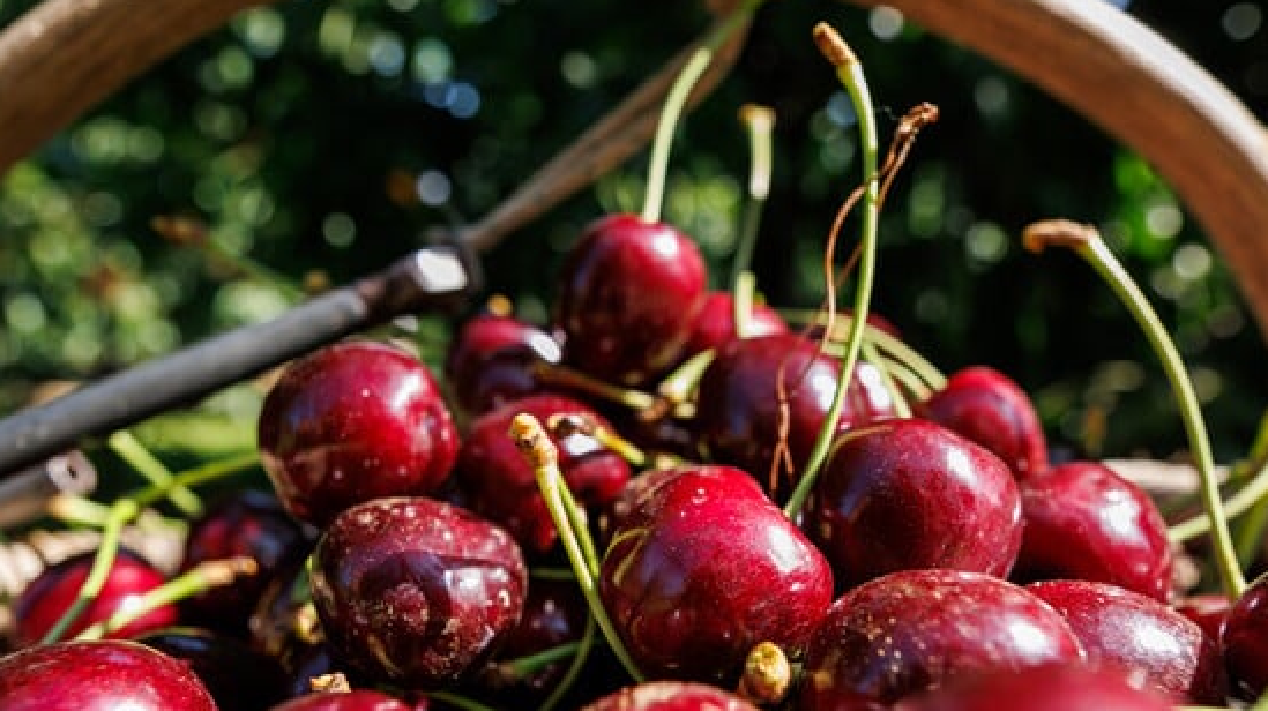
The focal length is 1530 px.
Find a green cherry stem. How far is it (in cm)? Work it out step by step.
Location: (1172, 372)
Edges: (1075, 220), (1241, 589)
Size in pixels = √((1241 − 1075)² + (589 − 220)²) = 405 px
Physical size ≈ 3.9 cm
Distance from the camera = focal length × physical size ÷ size in pixels = 1530 × 3.9 ÷ 405 = 14.7 cm
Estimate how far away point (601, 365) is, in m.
0.171
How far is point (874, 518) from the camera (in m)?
0.131
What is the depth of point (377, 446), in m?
0.147
